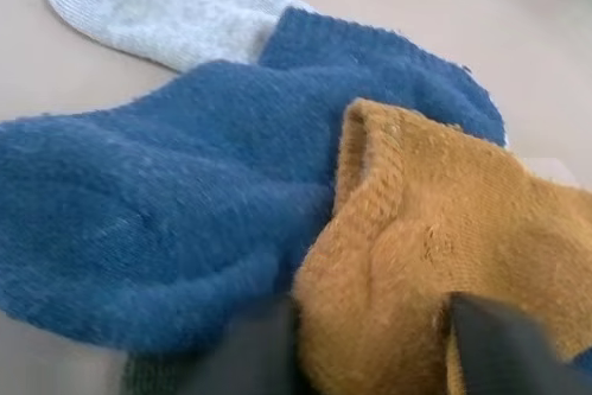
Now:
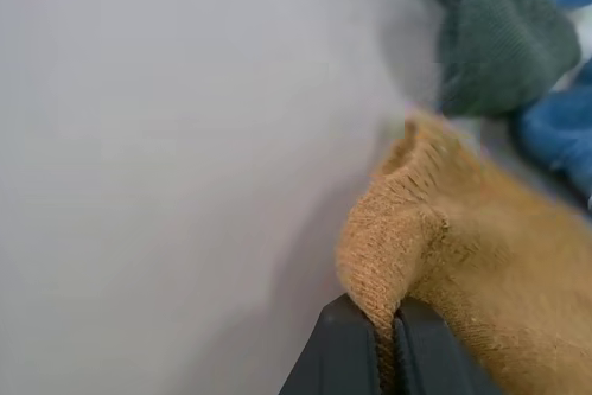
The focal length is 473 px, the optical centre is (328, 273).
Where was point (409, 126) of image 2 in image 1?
moved
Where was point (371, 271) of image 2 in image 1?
moved
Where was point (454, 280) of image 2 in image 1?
moved
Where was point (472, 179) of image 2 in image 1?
moved
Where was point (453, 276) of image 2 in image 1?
moved
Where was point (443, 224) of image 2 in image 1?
moved
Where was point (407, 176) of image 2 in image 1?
moved
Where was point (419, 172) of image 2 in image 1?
moved
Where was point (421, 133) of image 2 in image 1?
moved
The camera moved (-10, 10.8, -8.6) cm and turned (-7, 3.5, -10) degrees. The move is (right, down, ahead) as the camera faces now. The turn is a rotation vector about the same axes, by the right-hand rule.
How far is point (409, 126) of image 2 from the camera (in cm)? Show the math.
In image 1: it moved, so can't triangulate
Estimated depth: about 12.3 cm
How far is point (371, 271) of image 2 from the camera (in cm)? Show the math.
In image 1: it moved, so can't triangulate
Estimated depth: about 8.5 cm
